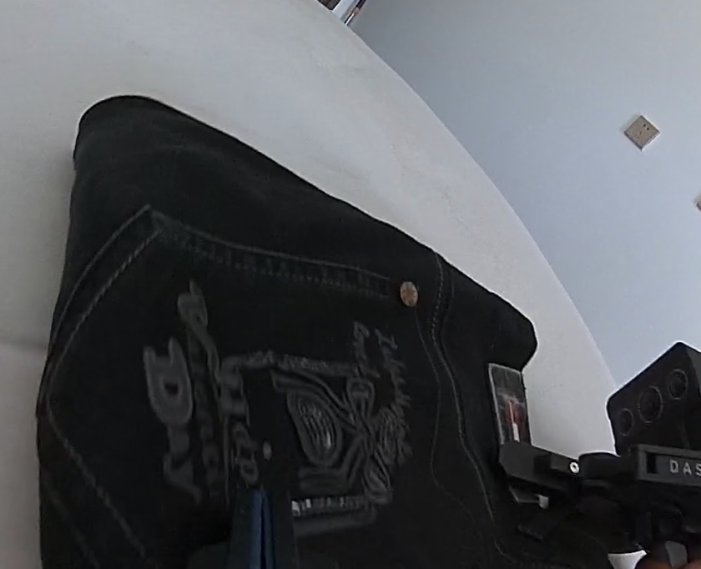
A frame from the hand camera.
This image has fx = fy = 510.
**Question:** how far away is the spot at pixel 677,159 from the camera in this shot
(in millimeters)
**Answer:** Looking through the camera, the spot at pixel 677,159 is about 1313 millimeters away.

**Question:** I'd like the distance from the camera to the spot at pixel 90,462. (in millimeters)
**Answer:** Measured from the camera, the spot at pixel 90,462 is 95 millimeters away.

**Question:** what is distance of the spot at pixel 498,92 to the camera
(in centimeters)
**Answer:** The z-distance from the camera to the spot at pixel 498,92 is 195.1 centimeters.

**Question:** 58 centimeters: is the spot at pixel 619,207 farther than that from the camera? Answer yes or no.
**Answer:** yes

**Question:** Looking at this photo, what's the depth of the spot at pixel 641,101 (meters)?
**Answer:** Seen from the camera, the spot at pixel 641,101 lies at a depth of 1.443 meters.

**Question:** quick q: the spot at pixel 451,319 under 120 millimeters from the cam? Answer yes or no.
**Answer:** no

